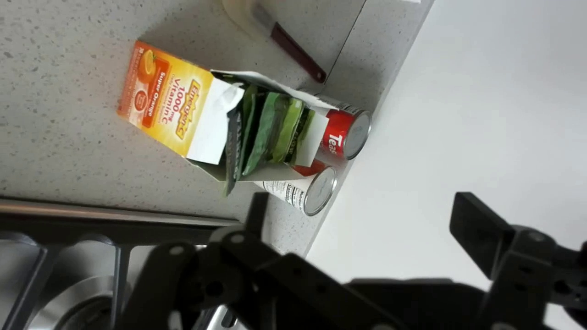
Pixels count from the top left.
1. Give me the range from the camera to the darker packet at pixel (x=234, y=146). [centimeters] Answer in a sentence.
The distance between the camera and the darker packet at pixel (x=234, y=146) comes out to 23.5 cm.
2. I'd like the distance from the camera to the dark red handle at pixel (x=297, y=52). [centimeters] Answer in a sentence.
From the lens, the dark red handle at pixel (x=297, y=52) is about 45.6 cm away.
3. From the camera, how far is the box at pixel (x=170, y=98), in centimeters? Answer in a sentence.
From the lens, the box at pixel (x=170, y=98) is about 26.1 cm away.
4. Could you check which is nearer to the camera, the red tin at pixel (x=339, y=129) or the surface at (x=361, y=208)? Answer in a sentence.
In the comparison between the red tin at pixel (x=339, y=129) and the surface at (x=361, y=208), the closer to the camera is the red tin at pixel (x=339, y=129).
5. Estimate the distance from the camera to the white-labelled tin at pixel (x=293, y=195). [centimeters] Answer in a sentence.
The camera sees the white-labelled tin at pixel (x=293, y=195) at a depth of 42.9 cm.
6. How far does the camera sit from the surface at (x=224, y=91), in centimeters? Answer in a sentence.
The picture puts the surface at (x=224, y=91) at a depth of 23.3 cm.
